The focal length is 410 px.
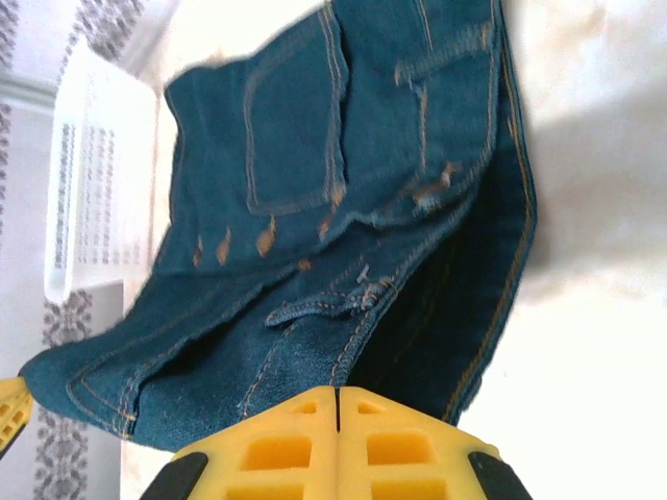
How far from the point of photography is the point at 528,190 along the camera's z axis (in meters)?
0.177

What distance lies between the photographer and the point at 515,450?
7.00 inches

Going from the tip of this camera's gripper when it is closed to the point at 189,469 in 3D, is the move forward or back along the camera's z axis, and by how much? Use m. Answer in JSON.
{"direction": "back", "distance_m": 0.034}

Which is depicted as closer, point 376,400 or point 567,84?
point 376,400

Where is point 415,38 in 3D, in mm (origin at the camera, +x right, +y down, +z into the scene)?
(44, -116, 219)

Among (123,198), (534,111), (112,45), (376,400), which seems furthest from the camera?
(112,45)

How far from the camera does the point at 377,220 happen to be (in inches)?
8.06

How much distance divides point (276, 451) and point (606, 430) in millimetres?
143

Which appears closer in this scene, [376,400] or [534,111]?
[376,400]

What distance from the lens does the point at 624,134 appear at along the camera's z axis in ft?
0.508

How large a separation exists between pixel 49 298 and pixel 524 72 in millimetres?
710

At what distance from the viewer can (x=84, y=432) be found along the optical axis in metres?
0.672

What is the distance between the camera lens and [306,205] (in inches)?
10.97

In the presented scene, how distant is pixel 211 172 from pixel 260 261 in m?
0.137

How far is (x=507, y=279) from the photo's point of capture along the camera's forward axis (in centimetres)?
17.7

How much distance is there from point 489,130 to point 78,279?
1.624 ft

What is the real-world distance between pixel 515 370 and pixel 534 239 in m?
0.059

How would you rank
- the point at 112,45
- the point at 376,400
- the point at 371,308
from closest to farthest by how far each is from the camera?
the point at 376,400, the point at 371,308, the point at 112,45

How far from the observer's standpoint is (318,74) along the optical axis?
0.909ft

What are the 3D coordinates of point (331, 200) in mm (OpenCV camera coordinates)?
(-1, -34, 259)

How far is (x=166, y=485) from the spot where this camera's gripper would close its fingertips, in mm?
45

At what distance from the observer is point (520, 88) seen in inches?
7.37

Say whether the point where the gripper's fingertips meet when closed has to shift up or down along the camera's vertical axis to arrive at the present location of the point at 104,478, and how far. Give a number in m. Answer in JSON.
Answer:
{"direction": "down", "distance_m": 0.339}

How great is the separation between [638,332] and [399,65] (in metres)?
0.173

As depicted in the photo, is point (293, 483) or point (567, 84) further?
point (567, 84)

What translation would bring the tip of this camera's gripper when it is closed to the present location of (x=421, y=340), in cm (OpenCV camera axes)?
(3.8, 0.2, 8.7)

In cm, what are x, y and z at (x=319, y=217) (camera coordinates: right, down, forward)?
(-0.9, -2.4, 26.6)
